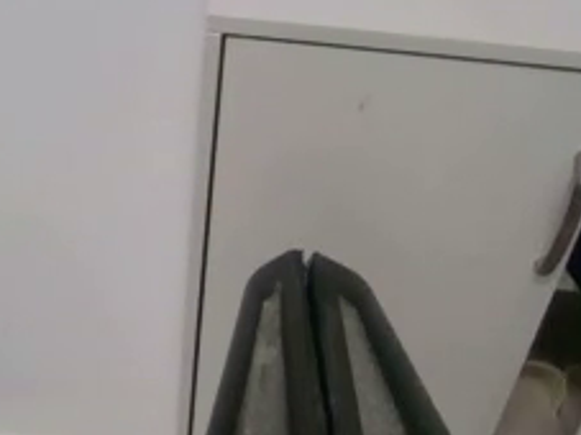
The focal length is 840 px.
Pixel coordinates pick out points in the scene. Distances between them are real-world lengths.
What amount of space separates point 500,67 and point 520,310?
0.547 ft

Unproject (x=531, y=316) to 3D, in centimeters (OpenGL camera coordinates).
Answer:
(15.0, -6.3, -53.5)

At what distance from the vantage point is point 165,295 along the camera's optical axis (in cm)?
83.5

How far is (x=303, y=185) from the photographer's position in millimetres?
469

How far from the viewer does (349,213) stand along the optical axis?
0.483 m

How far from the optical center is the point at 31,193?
762 mm

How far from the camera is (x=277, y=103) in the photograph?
44.1 centimetres

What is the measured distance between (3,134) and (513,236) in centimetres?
45.1

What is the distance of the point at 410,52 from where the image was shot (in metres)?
0.436

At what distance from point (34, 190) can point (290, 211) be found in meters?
0.367

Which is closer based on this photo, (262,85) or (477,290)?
(262,85)

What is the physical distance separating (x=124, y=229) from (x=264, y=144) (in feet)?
1.203

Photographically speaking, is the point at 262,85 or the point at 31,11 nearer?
the point at 262,85

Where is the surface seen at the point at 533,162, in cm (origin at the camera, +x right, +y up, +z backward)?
(13.1, 2.9, -47.5)

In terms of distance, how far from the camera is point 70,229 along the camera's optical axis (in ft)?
2.575

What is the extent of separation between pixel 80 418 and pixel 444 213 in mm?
593

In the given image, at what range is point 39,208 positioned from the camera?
77.1 cm

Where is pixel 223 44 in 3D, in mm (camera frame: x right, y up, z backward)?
(-34, 84, -423)

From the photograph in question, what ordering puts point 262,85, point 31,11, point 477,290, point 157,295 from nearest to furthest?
point 262,85
point 477,290
point 31,11
point 157,295

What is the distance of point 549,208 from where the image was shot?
49.2 centimetres

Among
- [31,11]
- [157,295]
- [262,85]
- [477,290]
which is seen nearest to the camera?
[262,85]

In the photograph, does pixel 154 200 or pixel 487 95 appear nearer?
pixel 487 95

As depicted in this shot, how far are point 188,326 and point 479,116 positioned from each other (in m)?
0.209
